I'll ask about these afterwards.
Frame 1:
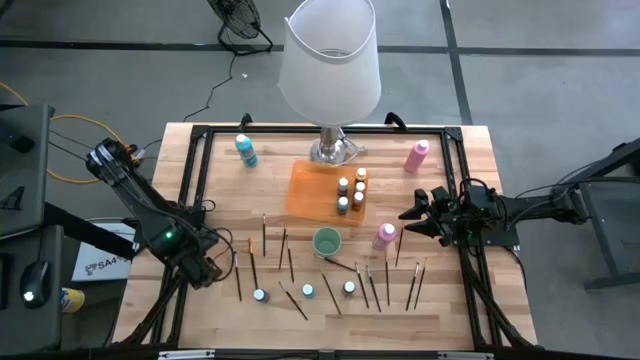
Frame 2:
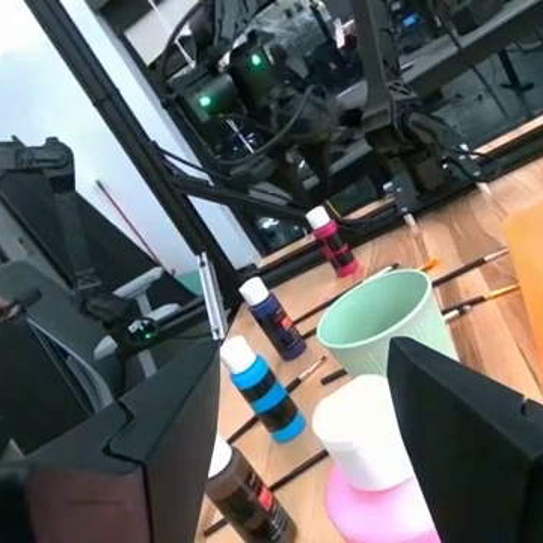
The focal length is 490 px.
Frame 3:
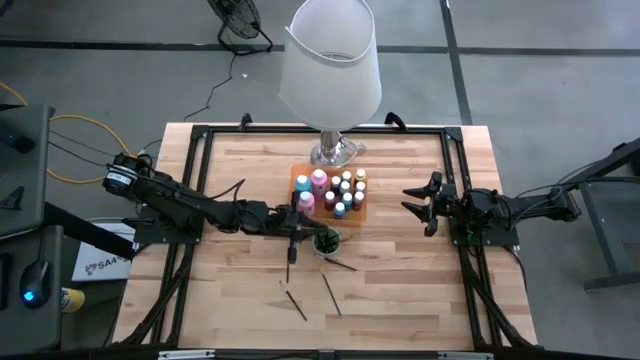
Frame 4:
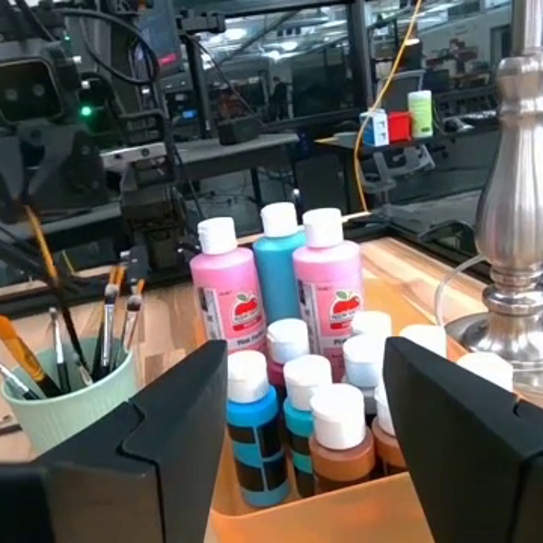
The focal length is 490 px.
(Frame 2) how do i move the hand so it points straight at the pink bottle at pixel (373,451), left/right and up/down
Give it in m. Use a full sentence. Lining up the fingers on the pink bottle at pixel (373,451) means moving them 0.02 m right and 0.04 m down.
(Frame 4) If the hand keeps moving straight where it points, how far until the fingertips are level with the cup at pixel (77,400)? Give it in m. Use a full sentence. Measured along the approach axis, the fingertips are short of the cup at pixel (77,400) by 0.16 m.
